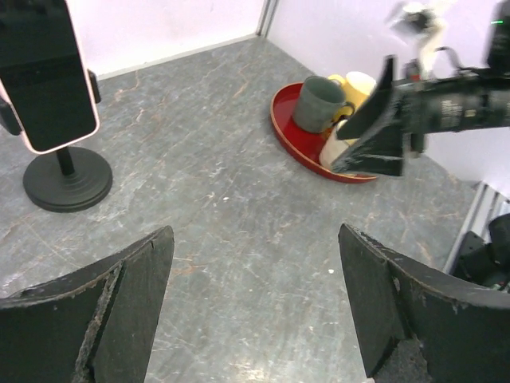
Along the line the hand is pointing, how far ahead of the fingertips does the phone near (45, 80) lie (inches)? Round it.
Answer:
7in.
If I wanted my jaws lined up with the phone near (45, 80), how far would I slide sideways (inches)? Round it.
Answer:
8in to the left.
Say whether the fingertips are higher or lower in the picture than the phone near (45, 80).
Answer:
Lower.
